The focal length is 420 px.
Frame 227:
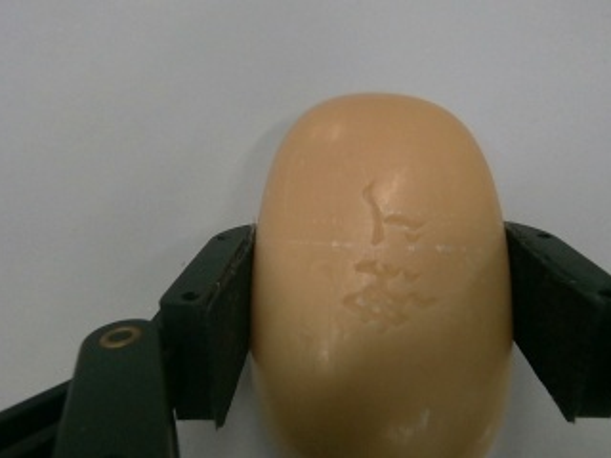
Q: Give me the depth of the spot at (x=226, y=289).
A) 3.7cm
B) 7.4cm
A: B
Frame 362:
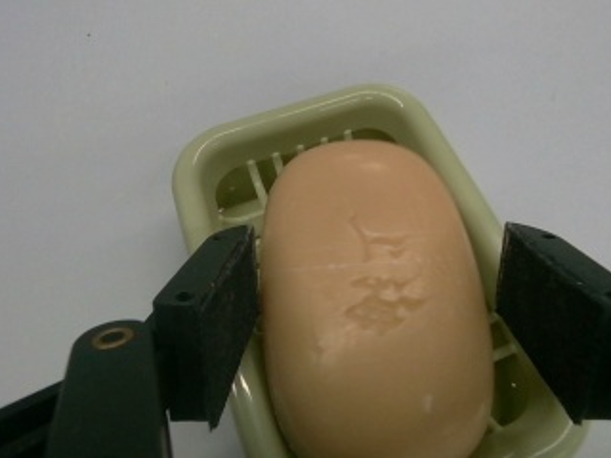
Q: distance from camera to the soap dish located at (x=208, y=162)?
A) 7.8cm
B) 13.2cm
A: B
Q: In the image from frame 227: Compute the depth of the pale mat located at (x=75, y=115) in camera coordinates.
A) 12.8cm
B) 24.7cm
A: A
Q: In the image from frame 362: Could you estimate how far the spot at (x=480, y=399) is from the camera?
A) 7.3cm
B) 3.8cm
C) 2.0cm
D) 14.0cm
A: A
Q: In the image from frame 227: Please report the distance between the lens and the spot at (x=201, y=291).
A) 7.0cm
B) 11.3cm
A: A
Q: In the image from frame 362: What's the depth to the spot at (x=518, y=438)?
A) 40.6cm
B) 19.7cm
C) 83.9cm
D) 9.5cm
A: D
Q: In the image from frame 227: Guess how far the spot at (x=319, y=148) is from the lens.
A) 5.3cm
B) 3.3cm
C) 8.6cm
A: C
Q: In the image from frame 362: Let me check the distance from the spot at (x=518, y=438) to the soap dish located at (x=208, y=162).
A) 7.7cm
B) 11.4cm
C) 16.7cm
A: B
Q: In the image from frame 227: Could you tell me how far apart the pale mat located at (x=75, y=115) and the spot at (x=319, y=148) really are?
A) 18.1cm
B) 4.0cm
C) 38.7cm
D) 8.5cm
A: D
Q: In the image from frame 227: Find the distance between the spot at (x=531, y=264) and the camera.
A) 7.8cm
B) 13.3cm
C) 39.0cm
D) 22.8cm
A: A
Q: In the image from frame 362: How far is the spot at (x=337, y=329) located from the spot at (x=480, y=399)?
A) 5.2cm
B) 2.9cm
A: B
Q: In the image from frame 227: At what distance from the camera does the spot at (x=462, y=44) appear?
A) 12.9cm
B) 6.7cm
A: A
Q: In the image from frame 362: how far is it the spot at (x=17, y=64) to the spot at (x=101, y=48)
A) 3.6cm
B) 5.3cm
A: A
